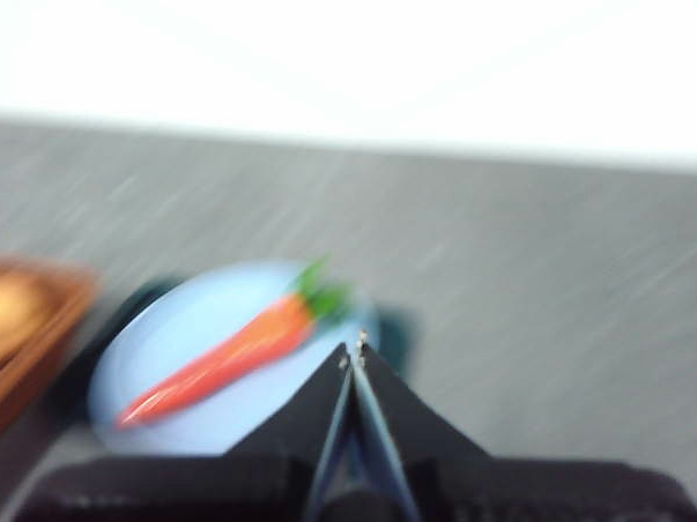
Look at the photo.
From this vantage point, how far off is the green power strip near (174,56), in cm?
green power strip not found

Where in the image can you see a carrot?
(229,355)

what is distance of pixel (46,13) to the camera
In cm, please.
about 77.5 centimeters

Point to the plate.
(148,350)

